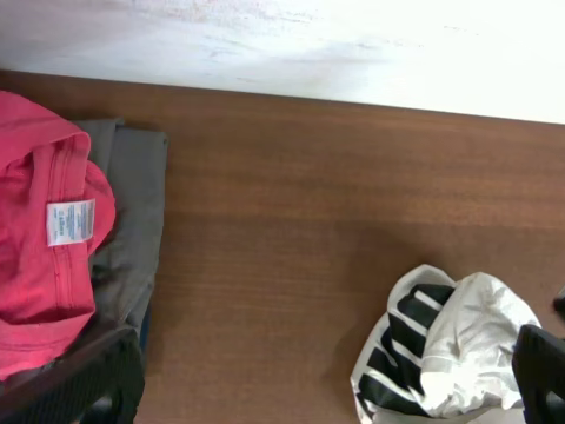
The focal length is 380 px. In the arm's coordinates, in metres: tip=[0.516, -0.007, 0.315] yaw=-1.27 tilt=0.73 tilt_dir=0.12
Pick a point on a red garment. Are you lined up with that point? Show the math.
Red garment: pixel (22, 169)
Where the gripper would land if it went straight down: (279, 322)
Offset right in the picture: about -0.221 m
Offset up in the picture: about 0.121 m
Picture right, in the arm's axes = (cos(yaw), sin(yaw)) = (cos(-1.27), sin(-1.27)) = (0.296, -0.955)
Picture up, in the arm's axes = (-sin(yaw), cos(yaw)) = (0.955, 0.296)
Move = offset right * picture right + offset up * picture up = -0.221 * (0.296, -0.955) + 0.121 * (0.955, 0.296) = (0.050, 0.247) m
New position = tip + move = (0.516, -0.007) + (0.050, 0.247) = (0.566, 0.240) m
Length of the move = sqrt(0.050^2 + 0.247^2) = 0.252 m
Lined up (within 0.02 m)? 0.252 >= 0.02, so no
